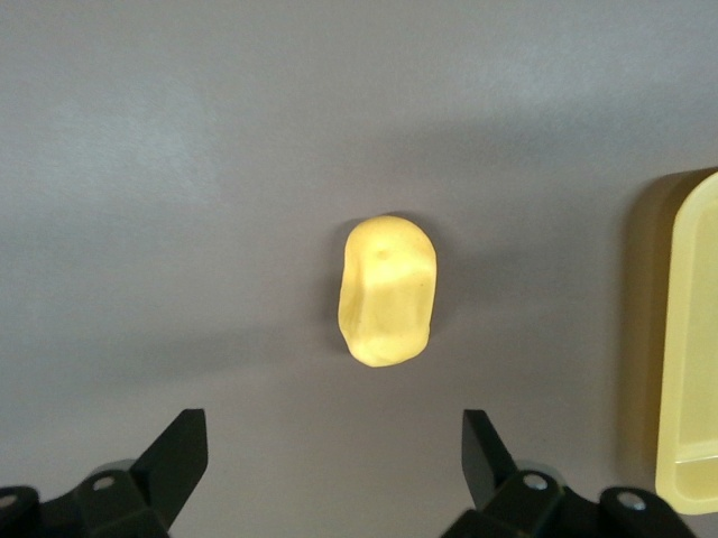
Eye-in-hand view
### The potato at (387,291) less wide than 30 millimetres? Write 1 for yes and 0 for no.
0

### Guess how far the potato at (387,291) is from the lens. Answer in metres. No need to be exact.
0.25 metres

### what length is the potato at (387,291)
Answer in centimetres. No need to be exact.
9 centimetres

